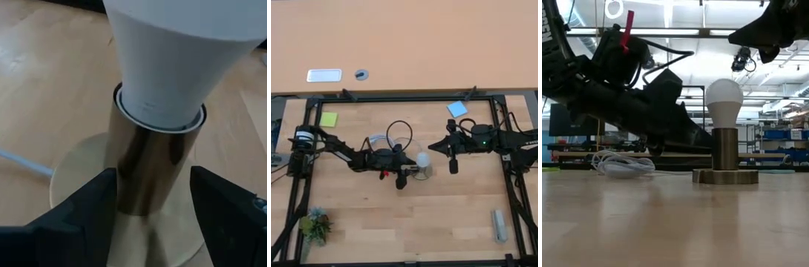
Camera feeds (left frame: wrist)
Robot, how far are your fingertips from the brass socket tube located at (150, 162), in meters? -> ~0.014 meters
